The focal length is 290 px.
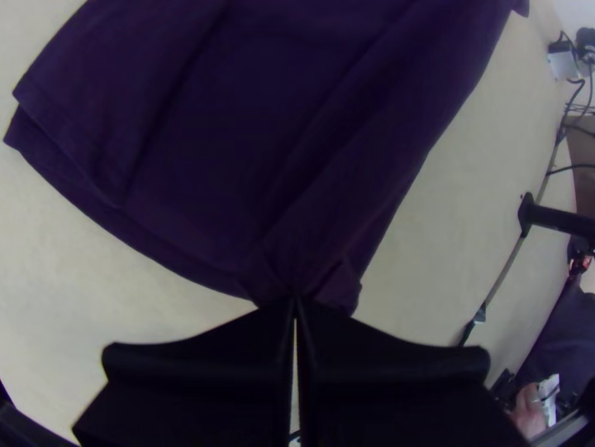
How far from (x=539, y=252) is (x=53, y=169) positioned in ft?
1.964

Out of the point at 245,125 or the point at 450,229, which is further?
the point at 450,229

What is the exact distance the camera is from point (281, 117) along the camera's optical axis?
174 mm

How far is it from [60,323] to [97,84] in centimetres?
17.1

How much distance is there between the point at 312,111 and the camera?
0.583 feet

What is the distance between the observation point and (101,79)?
0.124 m

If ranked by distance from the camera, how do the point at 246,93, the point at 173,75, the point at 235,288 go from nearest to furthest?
the point at 173,75, the point at 246,93, the point at 235,288

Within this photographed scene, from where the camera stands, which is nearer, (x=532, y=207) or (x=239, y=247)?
(x=239, y=247)

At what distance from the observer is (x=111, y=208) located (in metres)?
0.149

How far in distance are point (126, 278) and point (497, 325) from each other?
0.462 metres

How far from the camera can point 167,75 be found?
0.454ft

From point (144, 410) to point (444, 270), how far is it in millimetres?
282

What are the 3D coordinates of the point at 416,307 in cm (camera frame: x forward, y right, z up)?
(25.4, 11.7, -8.2)

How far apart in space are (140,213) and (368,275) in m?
0.175

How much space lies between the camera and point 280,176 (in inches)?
7.00

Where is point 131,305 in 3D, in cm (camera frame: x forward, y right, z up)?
(16.9, -11.5, -5.6)

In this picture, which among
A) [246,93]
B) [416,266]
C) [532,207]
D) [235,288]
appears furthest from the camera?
[532,207]

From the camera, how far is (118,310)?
0.545 feet

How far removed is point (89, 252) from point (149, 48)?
0.444ft

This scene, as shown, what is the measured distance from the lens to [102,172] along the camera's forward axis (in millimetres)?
138

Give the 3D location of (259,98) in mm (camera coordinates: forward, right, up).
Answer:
(167, -23, 79)

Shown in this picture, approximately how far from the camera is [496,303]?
0.312 meters
